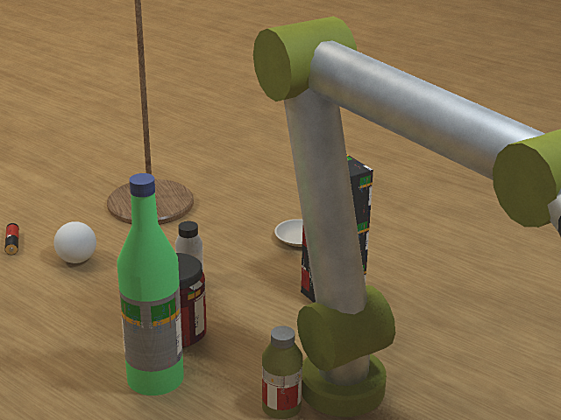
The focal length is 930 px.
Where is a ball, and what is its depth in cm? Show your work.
Location: (74, 242)
Edge pixels: (60, 257), (90, 227)
Apparent size = √((90 - 60)² + (257 - 227)²) = 42 px
Real size ≈ 6.6 cm
Distance = focal length × real size / apparent size = 930 × 6.6 / 42 = 146.1 cm
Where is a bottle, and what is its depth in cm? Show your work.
Location: (150, 297)
Edge pixels: (119, 286), (178, 281)
Apparent size = √((178 - 119)² + (286 - 281)²) = 59 px
Real size ≈ 7.2 cm
Distance = focal length × real size / apparent size = 930 × 7.2 / 59 = 113.5 cm
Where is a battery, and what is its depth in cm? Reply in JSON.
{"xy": [11, 239], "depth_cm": 152.2}
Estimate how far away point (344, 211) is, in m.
1.121
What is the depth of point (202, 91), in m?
2.149
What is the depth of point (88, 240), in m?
1.471
